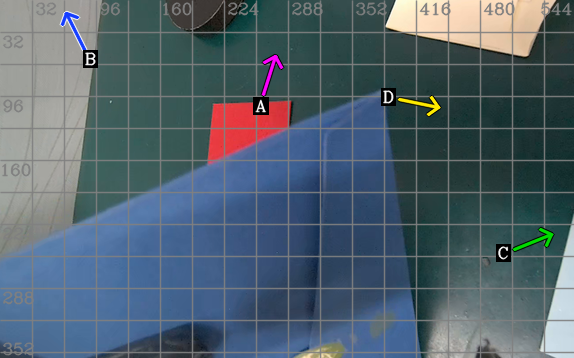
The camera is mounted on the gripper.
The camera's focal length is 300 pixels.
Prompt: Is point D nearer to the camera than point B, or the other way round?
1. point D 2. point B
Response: 1.

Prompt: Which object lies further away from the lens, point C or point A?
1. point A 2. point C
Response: 1.

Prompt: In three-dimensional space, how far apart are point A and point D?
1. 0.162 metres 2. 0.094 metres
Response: 1.

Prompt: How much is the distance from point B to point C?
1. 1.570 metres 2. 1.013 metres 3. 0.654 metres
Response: 3.

